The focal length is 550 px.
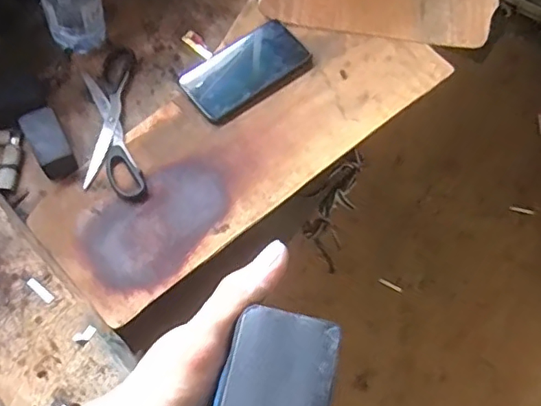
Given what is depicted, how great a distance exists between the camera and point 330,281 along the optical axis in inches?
56.27

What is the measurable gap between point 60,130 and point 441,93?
1.340 m

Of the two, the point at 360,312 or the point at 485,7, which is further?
the point at 360,312

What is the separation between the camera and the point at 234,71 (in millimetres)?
695

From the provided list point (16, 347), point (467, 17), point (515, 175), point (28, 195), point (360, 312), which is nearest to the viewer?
point (16, 347)

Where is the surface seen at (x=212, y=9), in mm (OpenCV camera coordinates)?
(-78, -255, 748)

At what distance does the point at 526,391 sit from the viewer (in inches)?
53.44

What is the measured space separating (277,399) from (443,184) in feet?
4.480

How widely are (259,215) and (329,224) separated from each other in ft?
2.907

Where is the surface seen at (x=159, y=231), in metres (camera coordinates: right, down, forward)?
(-0.124, 0.033, 0.607)

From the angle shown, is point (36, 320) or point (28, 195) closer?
point (36, 320)

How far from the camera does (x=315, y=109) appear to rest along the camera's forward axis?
69.3 cm

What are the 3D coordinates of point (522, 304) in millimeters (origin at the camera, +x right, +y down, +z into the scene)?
(653, 267, 1437)

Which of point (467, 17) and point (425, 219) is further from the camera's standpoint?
point (425, 219)

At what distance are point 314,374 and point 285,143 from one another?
1.480ft

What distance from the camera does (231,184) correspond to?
63.6 centimetres

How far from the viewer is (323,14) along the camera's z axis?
74.8 cm

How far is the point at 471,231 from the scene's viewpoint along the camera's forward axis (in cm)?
149.8

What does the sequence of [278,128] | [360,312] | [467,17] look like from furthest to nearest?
[360,312] → [467,17] → [278,128]

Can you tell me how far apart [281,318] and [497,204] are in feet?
4.684

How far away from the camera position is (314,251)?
1452mm

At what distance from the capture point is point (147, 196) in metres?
0.621

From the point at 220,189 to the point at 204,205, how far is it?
27 millimetres
